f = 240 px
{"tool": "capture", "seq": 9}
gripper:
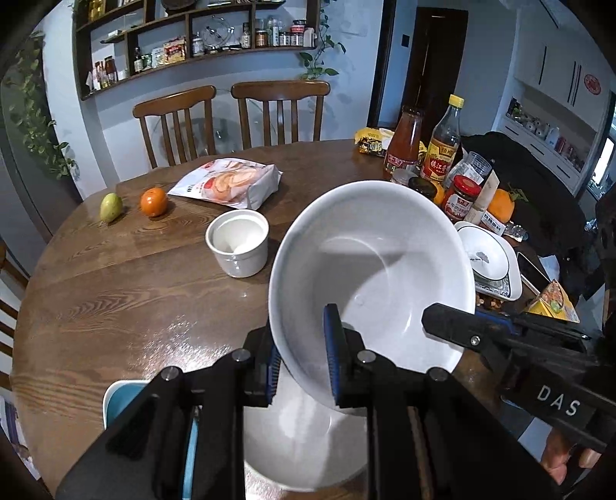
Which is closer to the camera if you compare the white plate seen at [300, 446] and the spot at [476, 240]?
the white plate seen at [300, 446]
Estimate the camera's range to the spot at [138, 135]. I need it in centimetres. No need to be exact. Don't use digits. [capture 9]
one hundred one centimetres
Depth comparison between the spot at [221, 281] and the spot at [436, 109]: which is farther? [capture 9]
the spot at [436, 109]
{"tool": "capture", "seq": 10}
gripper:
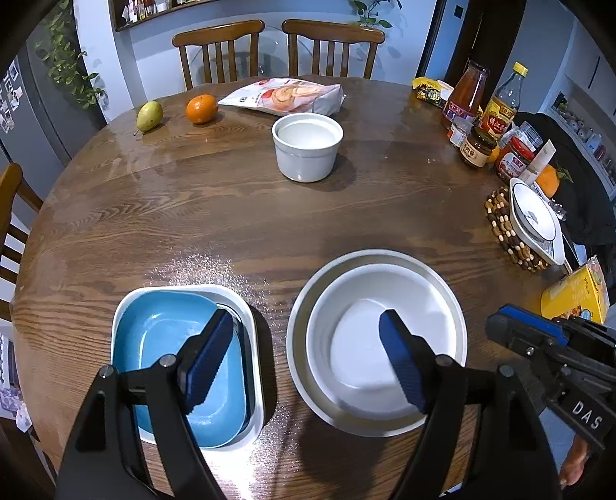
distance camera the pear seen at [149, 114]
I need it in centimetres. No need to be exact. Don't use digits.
thirty-three centimetres
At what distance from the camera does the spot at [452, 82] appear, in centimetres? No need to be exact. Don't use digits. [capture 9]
one hundred ninety-two centimetres
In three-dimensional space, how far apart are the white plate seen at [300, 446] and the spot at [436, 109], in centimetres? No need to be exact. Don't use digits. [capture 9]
three hundred fifty-four centimetres
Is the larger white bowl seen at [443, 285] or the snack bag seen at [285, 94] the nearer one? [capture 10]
the larger white bowl
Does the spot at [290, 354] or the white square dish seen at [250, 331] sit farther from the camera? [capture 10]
the white square dish seen at [250, 331]
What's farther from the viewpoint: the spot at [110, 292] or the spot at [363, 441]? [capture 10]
the spot at [110, 292]
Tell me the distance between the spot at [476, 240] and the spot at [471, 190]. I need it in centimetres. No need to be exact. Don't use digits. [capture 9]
ten centimetres
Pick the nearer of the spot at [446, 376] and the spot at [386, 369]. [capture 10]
the spot at [446, 376]
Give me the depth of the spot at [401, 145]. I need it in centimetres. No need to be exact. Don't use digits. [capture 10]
thirty-six centimetres
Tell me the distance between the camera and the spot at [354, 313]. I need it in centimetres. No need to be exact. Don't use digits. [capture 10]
twenty centimetres
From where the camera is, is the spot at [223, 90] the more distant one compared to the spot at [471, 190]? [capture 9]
yep
